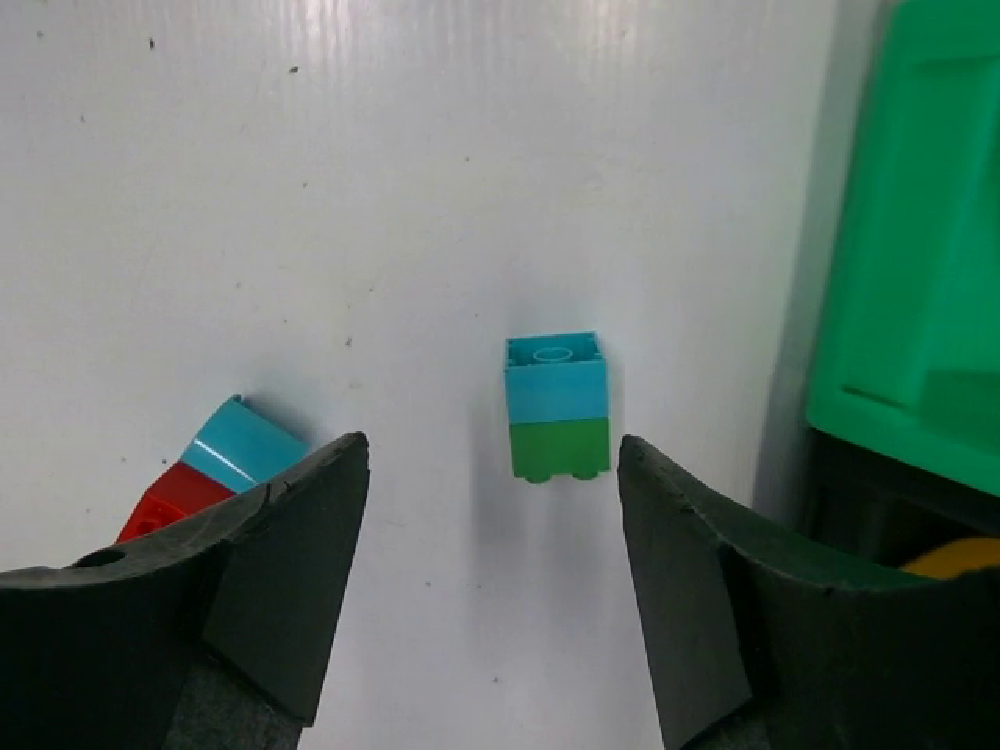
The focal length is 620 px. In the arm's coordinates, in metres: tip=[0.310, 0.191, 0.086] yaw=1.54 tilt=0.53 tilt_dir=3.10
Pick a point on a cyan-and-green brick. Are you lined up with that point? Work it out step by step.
Cyan-and-green brick: pixel (553, 374)
Where the gripper would land: (498, 367)
Error right in the picture ≈ 0.017 m
Error up in the picture ≈ 0.004 m
Picture right, in the arm's axes = (cos(yaw), sin(yaw)) = (cos(1.54), sin(1.54)) = (0.031, 1.000)
Picture up, in the arm's axes = (-sin(yaw), cos(yaw)) = (-1.000, 0.031)
Move = error right × picture right + error up × picture up = 0.017 × (0.031, 1.000) + 0.004 × (-1.000, 0.031) = (-0.003, 0.017) m
Target = tip + move = (0.310, 0.191) + (-0.003, 0.017) = (0.307, 0.208) m
Length of the move = √((-0.003)² + 0.017²) = 0.017 m
Lined up (within 0.02 m)? 0.017 < 0.02, so yes
